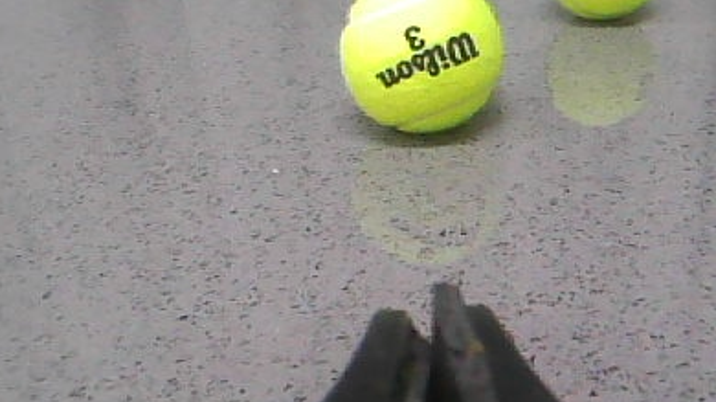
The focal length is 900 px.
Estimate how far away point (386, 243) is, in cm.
31.0
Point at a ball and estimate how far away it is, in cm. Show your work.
Position in the image: (423, 37)
Endpoints: (340, 51), (502, 51)
Apparent size = 502 − 340 = 162 px
True size ≈ 6.7 cm
Depth = focal length × true size / apparent size = 900 × 6.7 / 162 = 37.2 cm
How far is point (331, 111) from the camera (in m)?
0.426
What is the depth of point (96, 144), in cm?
41.0
